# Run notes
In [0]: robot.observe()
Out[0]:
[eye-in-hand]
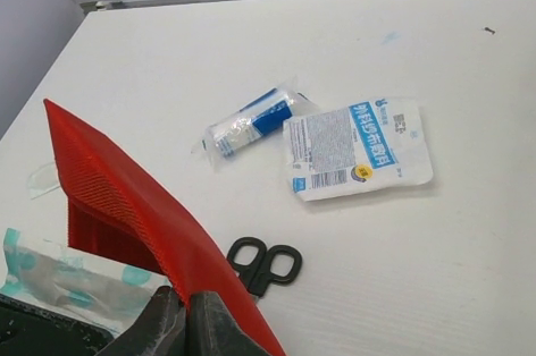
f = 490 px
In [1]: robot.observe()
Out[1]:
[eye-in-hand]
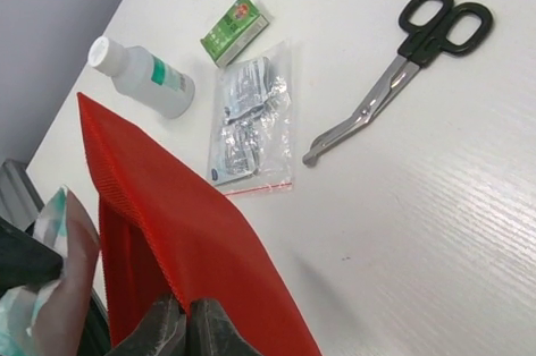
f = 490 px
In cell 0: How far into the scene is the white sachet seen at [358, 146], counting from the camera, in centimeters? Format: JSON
{"answer_cm": 40.3}
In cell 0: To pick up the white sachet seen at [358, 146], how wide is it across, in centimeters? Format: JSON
{"answer_cm": 11.0}
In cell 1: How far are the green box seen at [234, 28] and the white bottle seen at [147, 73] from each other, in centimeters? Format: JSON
{"answer_cm": 8.7}
